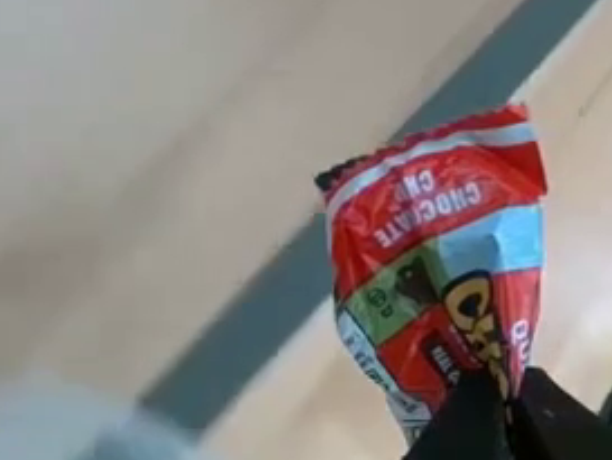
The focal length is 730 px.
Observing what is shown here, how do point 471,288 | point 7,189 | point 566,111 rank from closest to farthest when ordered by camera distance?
1. point 471,288
2. point 7,189
3. point 566,111

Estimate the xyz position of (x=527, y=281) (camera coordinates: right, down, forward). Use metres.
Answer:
(0.032, 0.007, 0.101)

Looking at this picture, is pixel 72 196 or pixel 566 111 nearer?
pixel 72 196

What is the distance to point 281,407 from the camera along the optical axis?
0.881ft

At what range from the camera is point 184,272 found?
246 millimetres

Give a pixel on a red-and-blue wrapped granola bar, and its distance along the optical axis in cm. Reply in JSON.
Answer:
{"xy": [440, 263], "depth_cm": 10.3}

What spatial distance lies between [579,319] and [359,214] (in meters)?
0.274

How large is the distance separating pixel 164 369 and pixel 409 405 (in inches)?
5.97

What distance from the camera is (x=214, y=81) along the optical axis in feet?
0.801

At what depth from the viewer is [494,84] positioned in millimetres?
302

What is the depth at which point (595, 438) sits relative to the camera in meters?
0.076

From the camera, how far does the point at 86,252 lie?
0.231 metres

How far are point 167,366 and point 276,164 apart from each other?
0.077 m

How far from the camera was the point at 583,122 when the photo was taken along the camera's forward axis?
334 mm

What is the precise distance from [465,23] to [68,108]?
0.512ft

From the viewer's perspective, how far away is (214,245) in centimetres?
25.1

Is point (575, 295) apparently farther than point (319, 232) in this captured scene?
Yes

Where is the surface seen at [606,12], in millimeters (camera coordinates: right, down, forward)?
(144, -105, 334)
